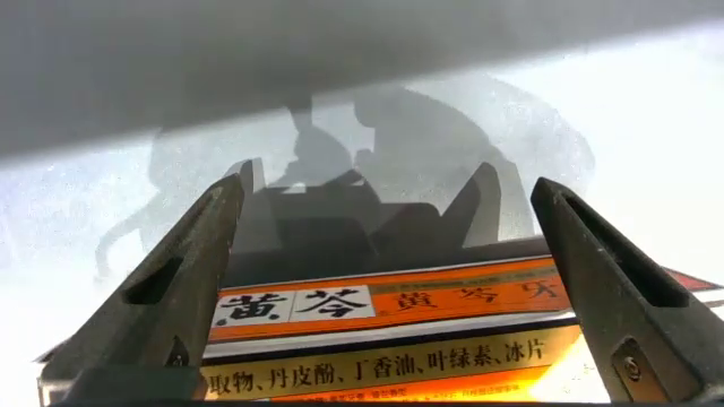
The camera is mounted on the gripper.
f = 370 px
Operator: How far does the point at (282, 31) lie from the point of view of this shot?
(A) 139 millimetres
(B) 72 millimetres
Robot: A
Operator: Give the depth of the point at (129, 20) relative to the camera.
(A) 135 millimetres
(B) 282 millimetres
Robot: A
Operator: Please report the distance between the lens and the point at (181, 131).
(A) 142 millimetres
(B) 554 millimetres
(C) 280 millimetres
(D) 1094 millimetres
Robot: A
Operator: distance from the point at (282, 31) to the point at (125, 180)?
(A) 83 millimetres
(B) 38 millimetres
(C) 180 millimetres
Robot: A
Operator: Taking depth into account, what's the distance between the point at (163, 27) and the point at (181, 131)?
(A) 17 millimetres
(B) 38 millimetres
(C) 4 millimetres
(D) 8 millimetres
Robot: B
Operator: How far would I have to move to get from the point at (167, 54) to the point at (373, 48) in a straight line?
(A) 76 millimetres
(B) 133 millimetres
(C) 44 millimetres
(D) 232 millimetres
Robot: A
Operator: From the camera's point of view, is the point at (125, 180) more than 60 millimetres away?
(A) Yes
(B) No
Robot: A
